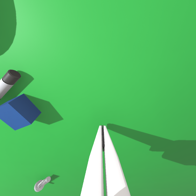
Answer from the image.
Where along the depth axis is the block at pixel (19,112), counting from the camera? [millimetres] 106
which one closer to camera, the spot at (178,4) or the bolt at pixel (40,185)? spot at (178,4)
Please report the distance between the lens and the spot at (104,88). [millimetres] 119
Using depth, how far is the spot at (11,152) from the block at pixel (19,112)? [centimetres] 15
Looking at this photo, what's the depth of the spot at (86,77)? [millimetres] 112
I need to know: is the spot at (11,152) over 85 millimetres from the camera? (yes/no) yes
